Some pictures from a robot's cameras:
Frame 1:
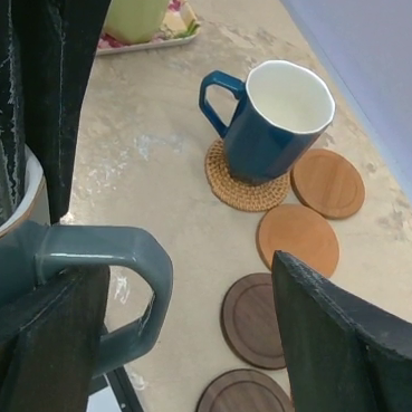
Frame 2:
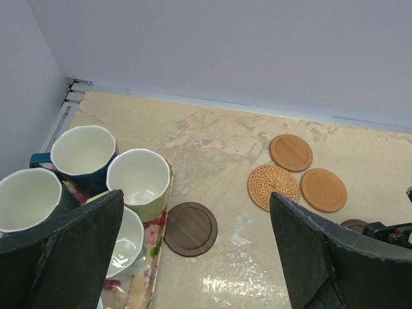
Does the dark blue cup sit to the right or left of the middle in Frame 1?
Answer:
right
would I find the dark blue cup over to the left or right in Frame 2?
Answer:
left
